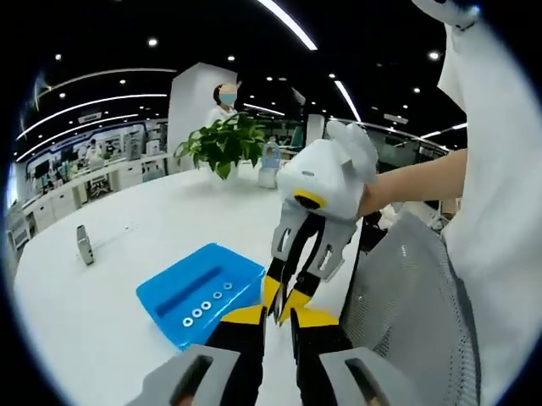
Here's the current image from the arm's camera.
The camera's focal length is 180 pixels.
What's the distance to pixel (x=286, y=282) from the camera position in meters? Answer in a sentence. It's roughly 0.18 metres from the lens.
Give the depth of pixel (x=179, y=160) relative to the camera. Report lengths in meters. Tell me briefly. Estimated at 0.63 metres.
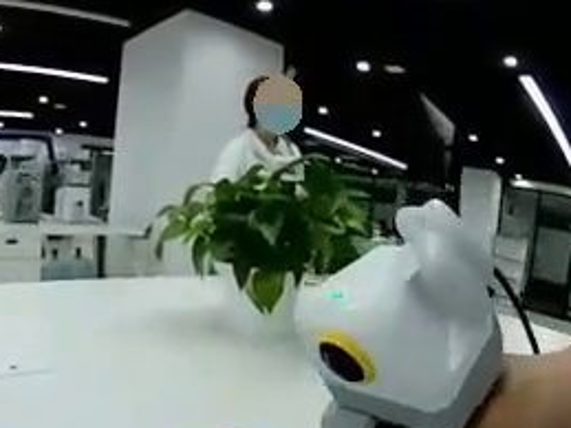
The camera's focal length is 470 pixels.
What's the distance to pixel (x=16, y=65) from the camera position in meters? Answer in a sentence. It's roughly 4.25 metres from the lens.
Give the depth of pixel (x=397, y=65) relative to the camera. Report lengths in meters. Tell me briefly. Estimated at 4.09 metres.
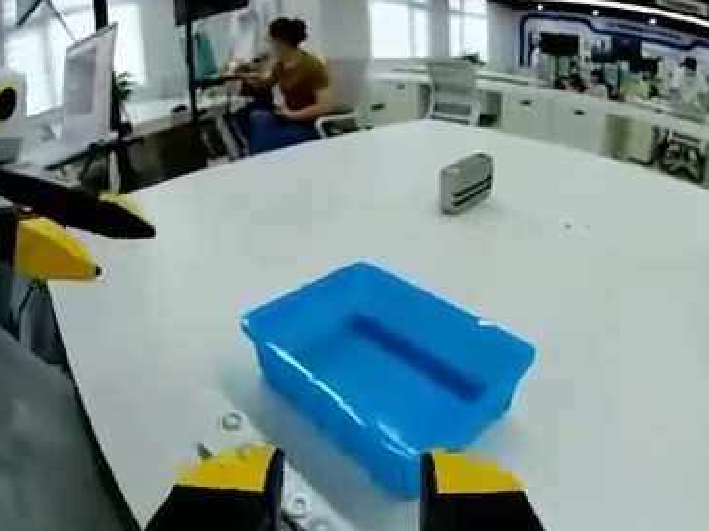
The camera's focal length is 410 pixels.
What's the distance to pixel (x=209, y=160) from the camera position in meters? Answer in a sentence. It's roughly 2.31 metres from the lens.
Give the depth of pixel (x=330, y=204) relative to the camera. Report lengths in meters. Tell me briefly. Estimated at 0.60 metres.
